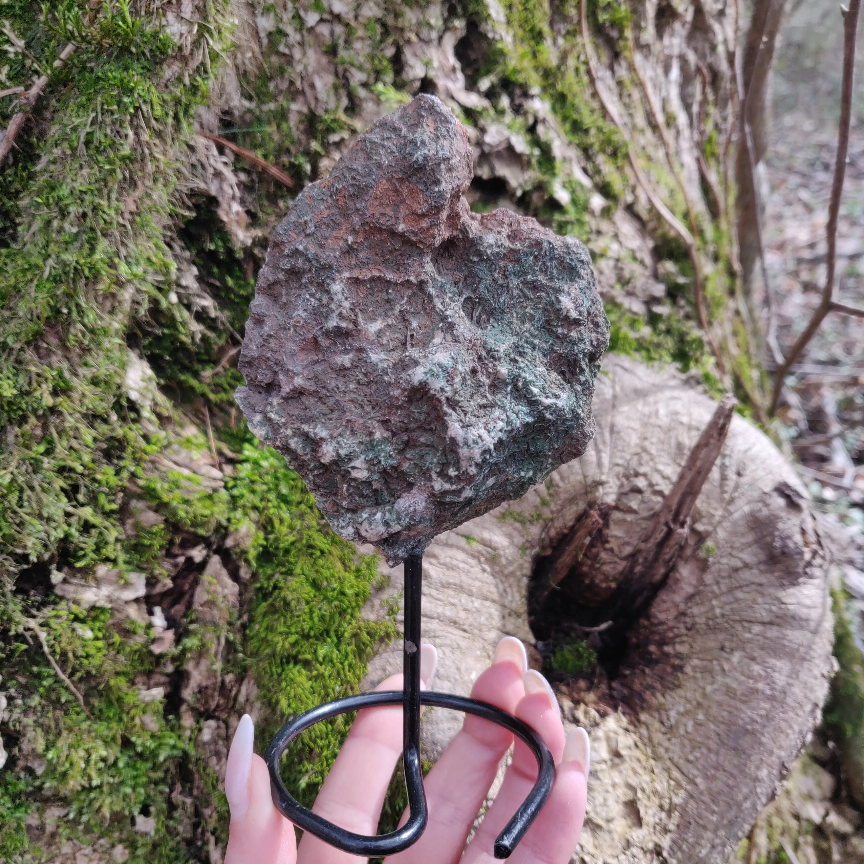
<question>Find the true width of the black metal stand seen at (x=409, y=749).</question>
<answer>Just about 2.4 in.</answer>
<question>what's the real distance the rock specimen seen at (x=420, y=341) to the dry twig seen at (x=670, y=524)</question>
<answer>Roughly 4.4 in in a straight line.</answer>
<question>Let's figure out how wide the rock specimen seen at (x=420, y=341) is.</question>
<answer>It measures about 3.1 in.</answer>
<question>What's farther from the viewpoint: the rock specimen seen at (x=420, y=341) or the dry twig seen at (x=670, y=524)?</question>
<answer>I'd go with the dry twig.</answer>
